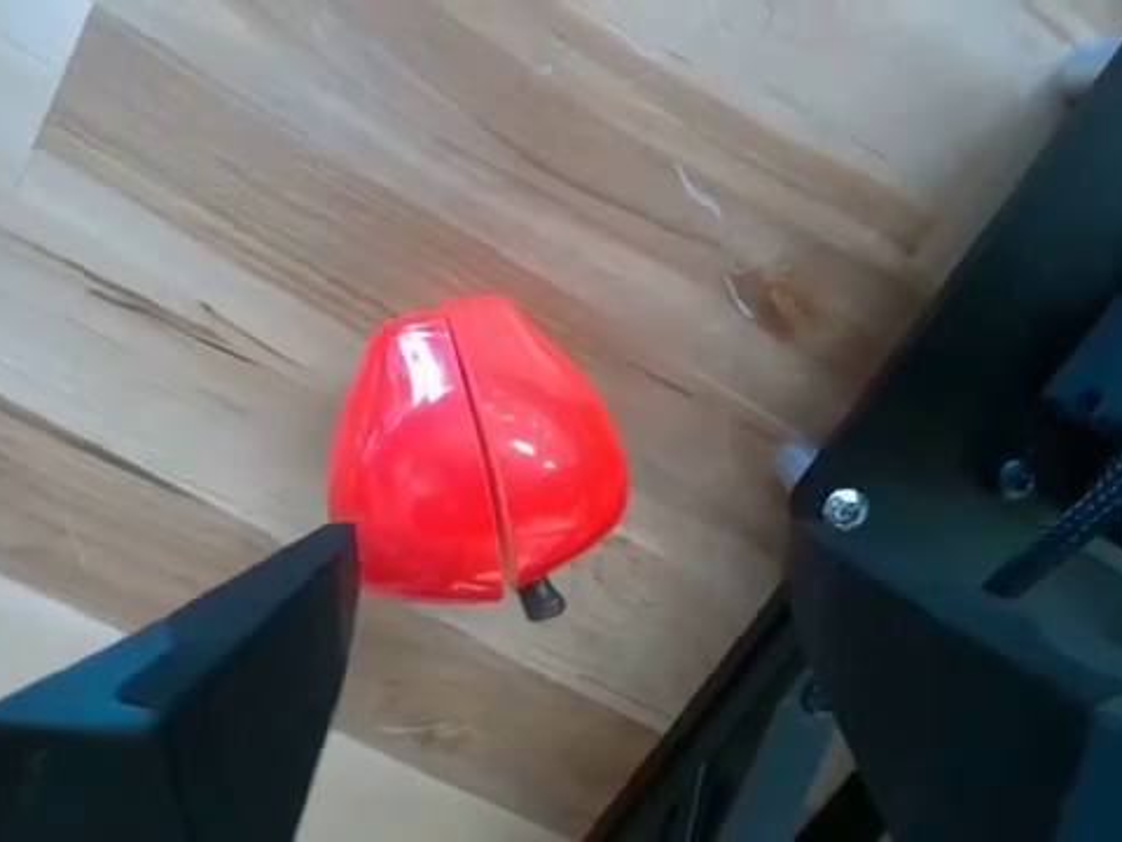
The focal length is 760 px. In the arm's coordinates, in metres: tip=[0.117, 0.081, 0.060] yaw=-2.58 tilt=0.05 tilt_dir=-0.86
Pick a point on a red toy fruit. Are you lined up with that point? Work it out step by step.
Red toy fruit: at (478, 459)
Where the gripper would land: (566, 486)
Gap right in the picture: about -0.016 m
Gap up in the picture: about 0.005 m
Picture right, in the arm's axes = (cos(yaw), sin(yaw)) = (cos(-2.58), sin(-2.58)) = (-0.846, -0.533)
Picture up, in the arm's axes = (-sin(yaw), cos(yaw)) = (0.533, -0.846)
Move = gap right * picture right + gap up * picture up = -0.016 * (-0.846, -0.533) + 0.005 * (0.533, -0.846) = (0.016, 0.004) m
Goal = tip + move = (0.117, 0.081) + (0.016, 0.004) = (0.133, 0.085) m
Distance to move = sqrt(0.016^2 + 0.004^2) = 0.016 m
Lined up (within 0.02 m)? 0.016 < 0.02, so yes
